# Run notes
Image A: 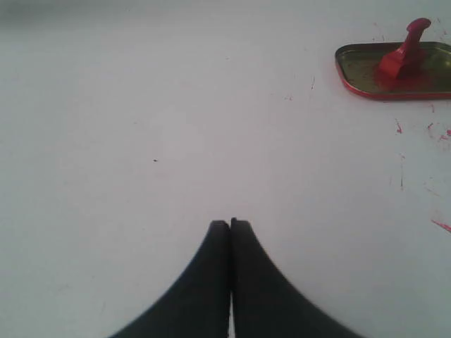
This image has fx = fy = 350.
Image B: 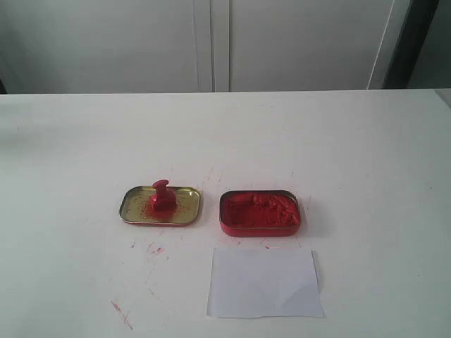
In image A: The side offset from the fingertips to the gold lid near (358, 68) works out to 5 in to the right.
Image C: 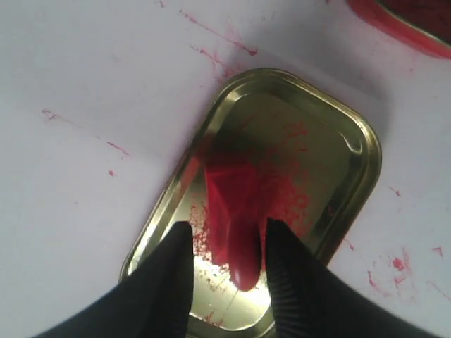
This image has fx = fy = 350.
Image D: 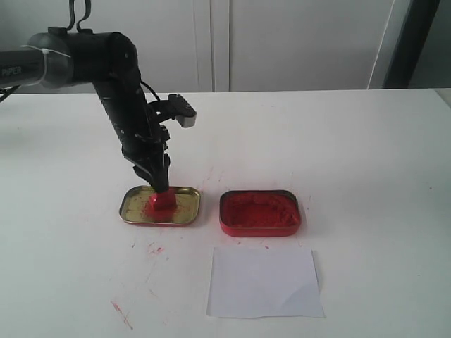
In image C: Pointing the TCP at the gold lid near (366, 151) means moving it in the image up.
